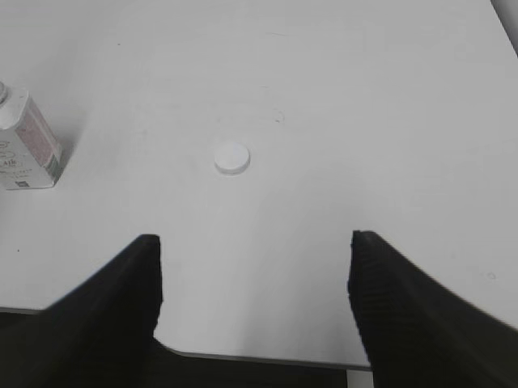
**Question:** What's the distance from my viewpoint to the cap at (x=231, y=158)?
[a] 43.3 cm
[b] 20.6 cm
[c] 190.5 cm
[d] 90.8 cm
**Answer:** a

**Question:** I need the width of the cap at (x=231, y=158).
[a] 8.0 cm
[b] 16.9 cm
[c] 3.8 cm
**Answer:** c

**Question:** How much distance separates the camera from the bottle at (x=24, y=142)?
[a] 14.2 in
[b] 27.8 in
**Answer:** a

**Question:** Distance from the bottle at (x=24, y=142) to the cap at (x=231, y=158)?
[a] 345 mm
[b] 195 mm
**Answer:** b

